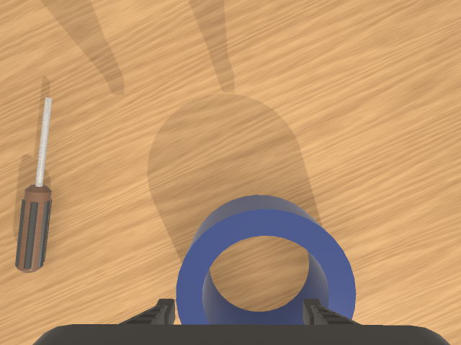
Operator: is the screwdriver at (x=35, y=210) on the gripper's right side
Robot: nope
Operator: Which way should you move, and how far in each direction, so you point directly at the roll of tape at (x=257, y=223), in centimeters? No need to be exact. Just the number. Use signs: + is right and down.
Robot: (1, -3)
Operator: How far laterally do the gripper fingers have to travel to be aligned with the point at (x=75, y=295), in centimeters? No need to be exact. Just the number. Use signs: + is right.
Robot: -13
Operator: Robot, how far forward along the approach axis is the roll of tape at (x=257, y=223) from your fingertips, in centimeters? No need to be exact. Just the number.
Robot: 3
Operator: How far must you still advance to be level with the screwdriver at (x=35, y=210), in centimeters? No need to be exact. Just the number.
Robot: 6
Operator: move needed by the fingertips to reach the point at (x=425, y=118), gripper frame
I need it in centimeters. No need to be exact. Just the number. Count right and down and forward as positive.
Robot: (13, -10, 8)
